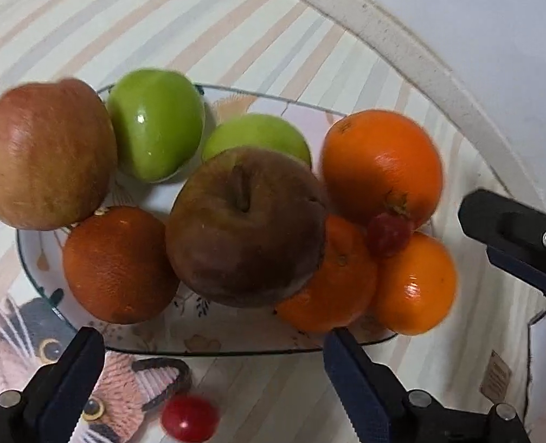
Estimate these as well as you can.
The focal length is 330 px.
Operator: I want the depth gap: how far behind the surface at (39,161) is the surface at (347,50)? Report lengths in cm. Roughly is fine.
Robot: 21 centimeters
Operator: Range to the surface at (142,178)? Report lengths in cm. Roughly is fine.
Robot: 16 centimeters
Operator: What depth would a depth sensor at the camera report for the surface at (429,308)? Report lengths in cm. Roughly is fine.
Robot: 18 centimeters
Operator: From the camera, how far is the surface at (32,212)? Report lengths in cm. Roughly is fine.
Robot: 10 centimeters
